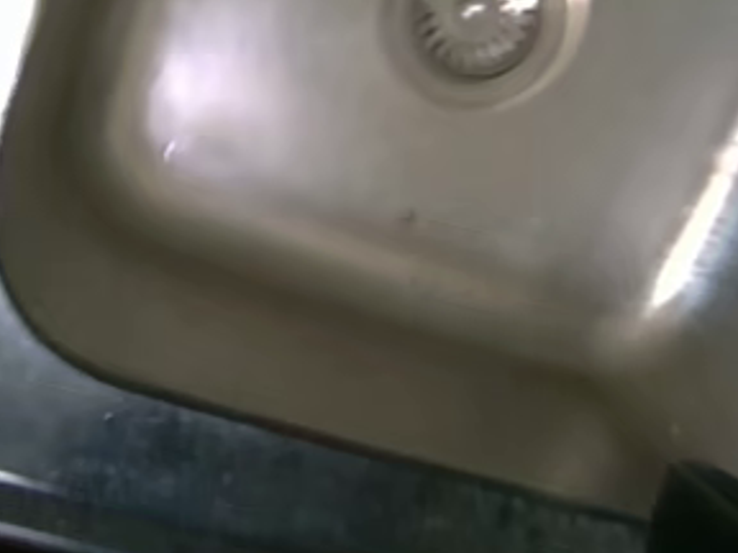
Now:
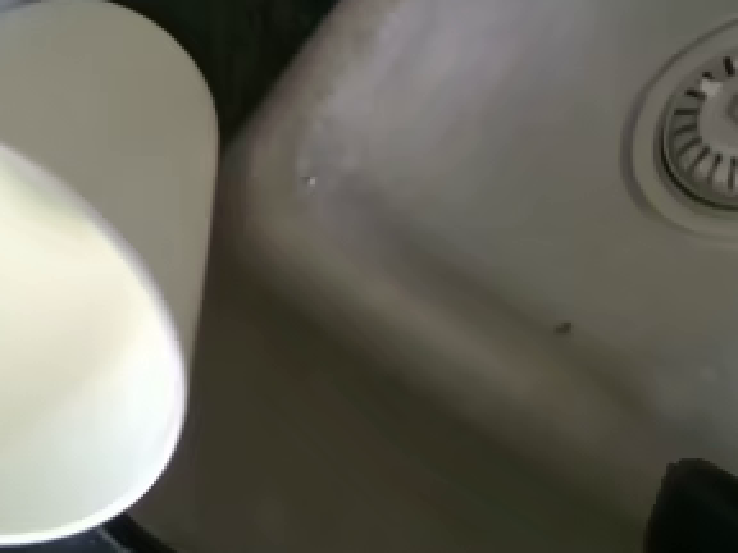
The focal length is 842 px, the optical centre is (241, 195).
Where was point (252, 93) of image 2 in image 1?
out of view
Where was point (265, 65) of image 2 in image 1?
out of view
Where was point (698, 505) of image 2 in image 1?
on the gripper
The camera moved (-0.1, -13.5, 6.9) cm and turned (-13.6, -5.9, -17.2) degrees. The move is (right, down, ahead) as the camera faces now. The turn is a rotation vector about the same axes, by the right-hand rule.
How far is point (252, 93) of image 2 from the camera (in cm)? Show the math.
Same point in image 1: out of view, so can't triangulate
Depth by eye ≈ 18.2 cm
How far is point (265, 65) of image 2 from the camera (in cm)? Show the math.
Same point in image 1: out of view, so can't triangulate
Depth by eye ≈ 17.9 cm
